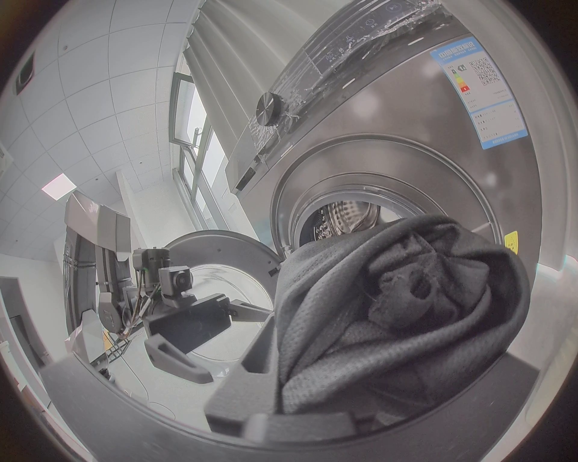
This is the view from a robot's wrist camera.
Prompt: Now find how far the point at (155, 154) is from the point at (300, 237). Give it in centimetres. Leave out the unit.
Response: 338.8

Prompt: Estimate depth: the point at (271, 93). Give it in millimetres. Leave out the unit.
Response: 202

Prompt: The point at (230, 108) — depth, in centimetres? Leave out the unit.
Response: 87.9

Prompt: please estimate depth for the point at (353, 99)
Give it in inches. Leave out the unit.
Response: 5.6

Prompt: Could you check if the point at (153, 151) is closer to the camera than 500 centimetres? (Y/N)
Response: Y

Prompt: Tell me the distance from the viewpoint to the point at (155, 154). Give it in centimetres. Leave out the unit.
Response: 215.6

